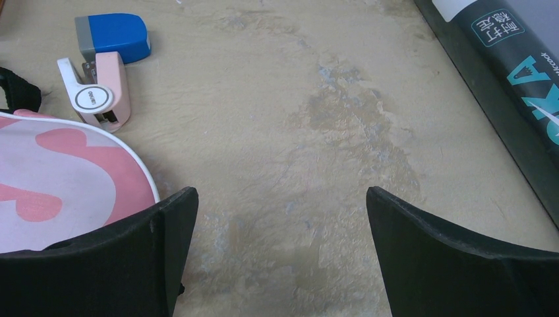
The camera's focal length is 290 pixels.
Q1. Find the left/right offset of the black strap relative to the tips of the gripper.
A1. Left: 7 inches

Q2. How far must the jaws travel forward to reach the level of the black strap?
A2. 3 inches

